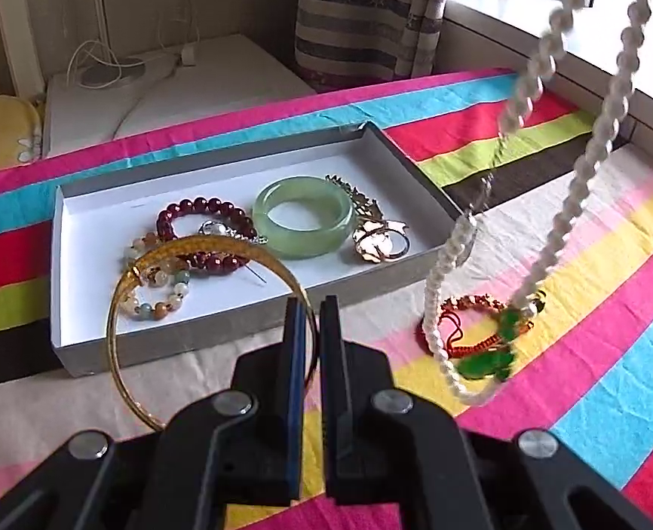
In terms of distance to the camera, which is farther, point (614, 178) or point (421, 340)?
point (614, 178)

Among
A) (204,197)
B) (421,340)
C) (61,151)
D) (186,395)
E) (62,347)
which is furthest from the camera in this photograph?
(61,151)

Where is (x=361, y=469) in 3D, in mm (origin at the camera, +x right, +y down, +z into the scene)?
(6, 35, 74)

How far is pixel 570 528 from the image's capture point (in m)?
0.05

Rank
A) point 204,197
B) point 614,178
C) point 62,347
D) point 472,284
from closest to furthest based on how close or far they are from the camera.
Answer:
point 62,347
point 472,284
point 204,197
point 614,178

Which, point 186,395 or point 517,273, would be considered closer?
point 186,395

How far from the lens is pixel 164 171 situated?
0.37 metres

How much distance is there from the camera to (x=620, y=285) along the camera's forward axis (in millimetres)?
329

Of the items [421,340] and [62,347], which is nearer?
[62,347]

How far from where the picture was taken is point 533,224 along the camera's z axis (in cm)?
37.7

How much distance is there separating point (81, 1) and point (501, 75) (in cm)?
90.4

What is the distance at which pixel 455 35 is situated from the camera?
0.72m

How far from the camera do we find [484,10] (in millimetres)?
659

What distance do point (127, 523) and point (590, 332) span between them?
320 millimetres

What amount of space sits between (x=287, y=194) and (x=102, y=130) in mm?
527

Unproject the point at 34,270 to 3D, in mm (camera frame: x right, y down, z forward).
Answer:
(-225, 11, 309)

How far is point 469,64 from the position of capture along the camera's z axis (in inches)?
28.19

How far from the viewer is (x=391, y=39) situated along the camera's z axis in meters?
0.86

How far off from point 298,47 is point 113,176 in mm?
695

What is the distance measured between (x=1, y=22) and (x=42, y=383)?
2.969 feet

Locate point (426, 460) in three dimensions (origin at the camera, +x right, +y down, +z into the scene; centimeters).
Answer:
(1.6, 3.1, 6.8)

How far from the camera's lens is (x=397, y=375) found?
27.3 cm

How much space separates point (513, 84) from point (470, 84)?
0.07 metres
